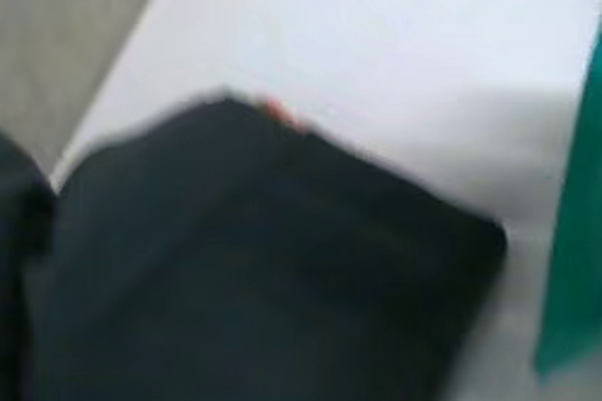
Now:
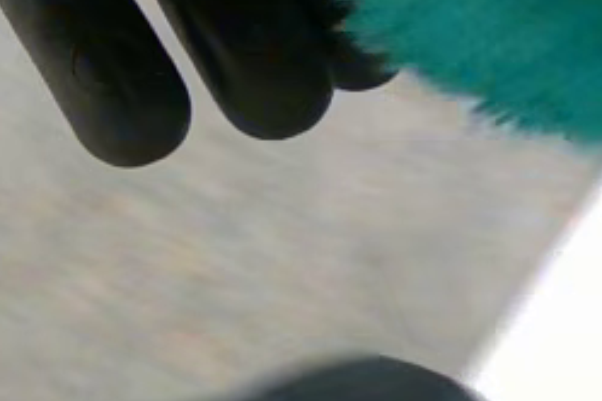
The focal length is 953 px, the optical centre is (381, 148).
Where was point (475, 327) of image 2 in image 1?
[89, 113]
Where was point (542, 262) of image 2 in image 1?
[145, 37]
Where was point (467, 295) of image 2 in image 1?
[78, 83]
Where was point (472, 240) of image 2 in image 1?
[73, 26]
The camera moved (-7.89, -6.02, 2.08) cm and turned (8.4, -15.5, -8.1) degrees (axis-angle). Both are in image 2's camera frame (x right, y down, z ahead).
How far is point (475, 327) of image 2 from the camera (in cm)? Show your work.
In image 1: (89, 113)
Lens distortion: small
With the camera's turn undone = (89, 113) rotated by (-8.4, 15.5, 8.1) degrees = (352, 231)
Disparity in x = 352 − 475 = -123 px
Pixels from centre = 352 − 381 = -29 px
Depth = (focal length × move right − pixels from centre × move ahead) / disparity = (953 × (-7.89) − (-29) × 2.08) / (-123) = (-7519.17 − (-60.32)) / (-123) = -7458.85 / (-123) = 60.6 cm
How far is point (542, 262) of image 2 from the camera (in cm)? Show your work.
In image 1: (145, 37)
Lens distortion: small
With the camera's turn undone = (145, 37) rotated by (-8.4, 15.5, 8.1) degrees = (415, 166)
Disparity in x = 415 − 542 = -127 px
Pixels from centre = 415 − 381 = 34 px
Depth = (focal length × move right − pixels from centre × move ahead) / disparity = (953 × (-7.89) − 34 × 2.08) / (-127) = (-7519.17 − 70.72) / (-127) = -7589.89 / (-127) = 59.8 cm
